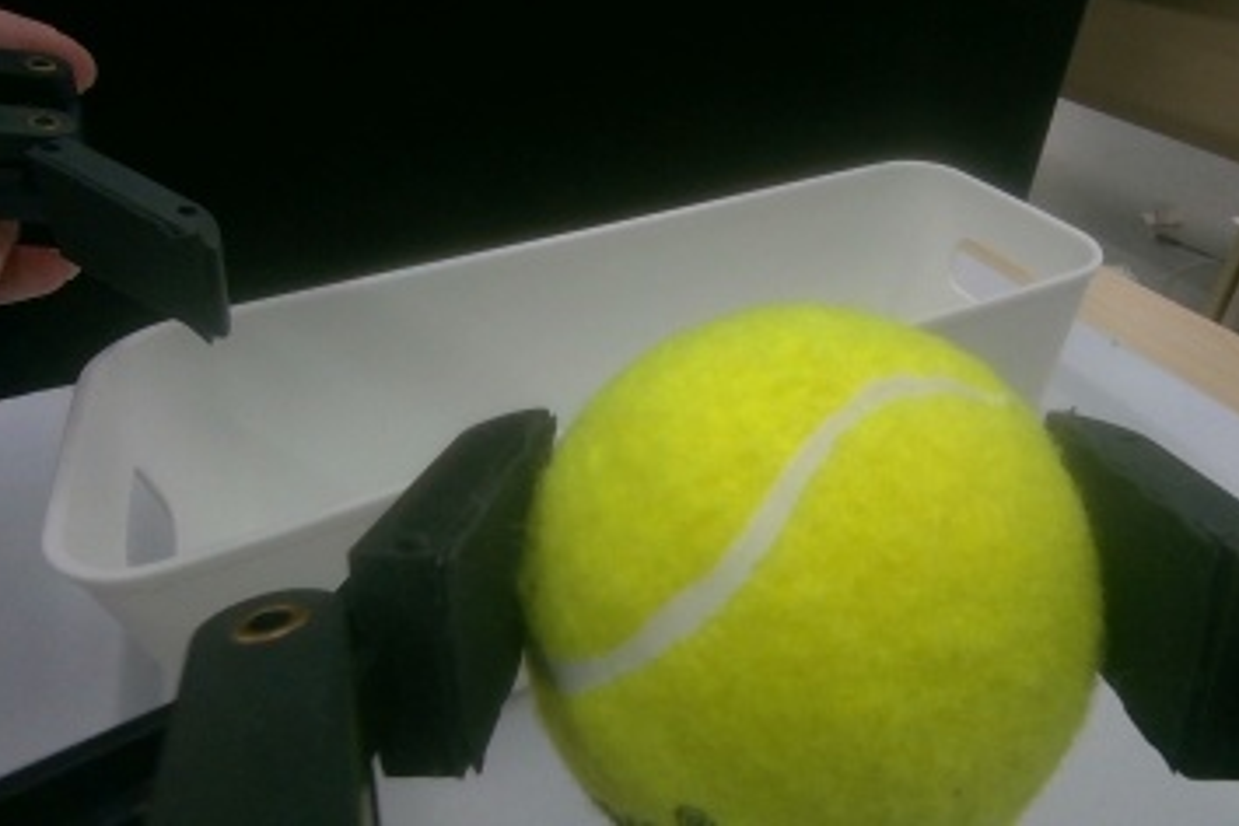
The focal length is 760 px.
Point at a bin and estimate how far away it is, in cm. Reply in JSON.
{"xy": [509, 355], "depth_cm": 25.6}
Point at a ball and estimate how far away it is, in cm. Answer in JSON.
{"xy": [810, 547], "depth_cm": 5.7}
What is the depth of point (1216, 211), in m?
2.062
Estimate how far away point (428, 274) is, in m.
0.228
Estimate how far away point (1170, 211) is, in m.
2.040
